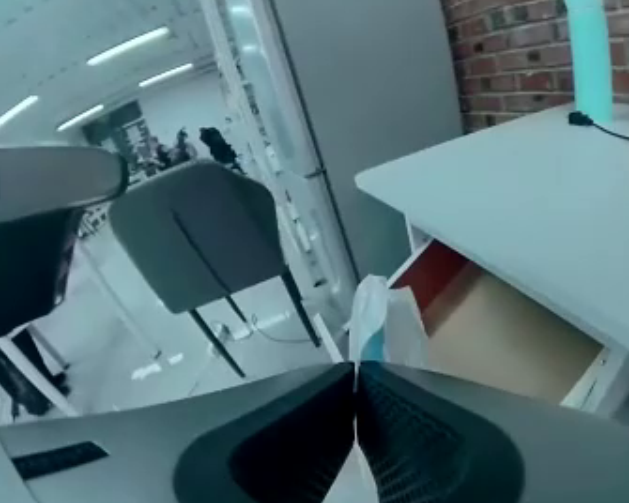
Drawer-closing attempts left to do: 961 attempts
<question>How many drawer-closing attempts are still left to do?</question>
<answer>961 attempts</answer>
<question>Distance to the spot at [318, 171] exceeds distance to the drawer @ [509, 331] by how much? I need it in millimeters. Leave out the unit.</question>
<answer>363</answer>
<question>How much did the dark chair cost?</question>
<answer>The photo can't tell me that.</answer>
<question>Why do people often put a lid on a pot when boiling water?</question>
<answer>A lid traps heat, so the water boils faster.</answer>
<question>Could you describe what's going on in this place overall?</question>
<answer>This is a tilted view of a bright indoor room with a white desk, a dark chair and a stretch of brick wall. A dark gripper at the bottom of the view is next to a crumpled white item, close to an open drawer. Long ceiling lights shine over the space in the background.</answer>
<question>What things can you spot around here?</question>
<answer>I can see a white desk, an open drawer, a dark chair, a crumpled white item, a turquoise cylinder, a black cable, a brick wall and ceiling lights.</answer>
